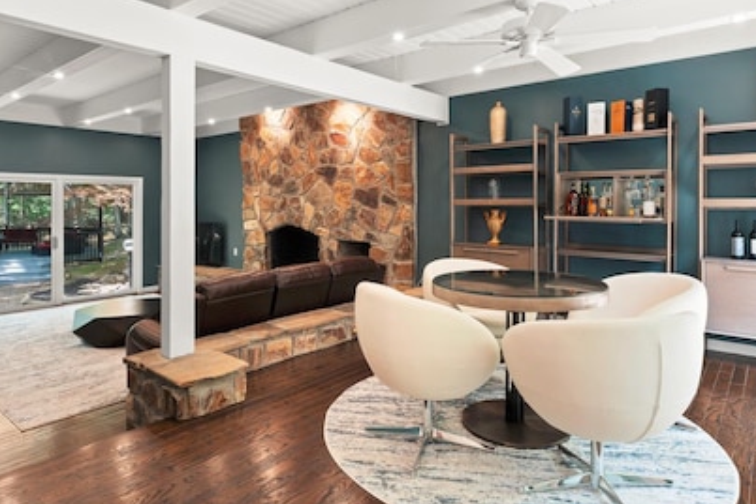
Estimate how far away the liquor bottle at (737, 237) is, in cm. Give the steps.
Opposite edges: (737, 219), (739, 259)
Physical span: about 32.3 cm
Span in pixels = sqrt((739 - 737)^2 + (259 - 219)^2) = 40 px
Focal length: about 530 px
Depth = focal length * physical span / span in pixels = 530 * 32.3 / 40 = 428.0 cm
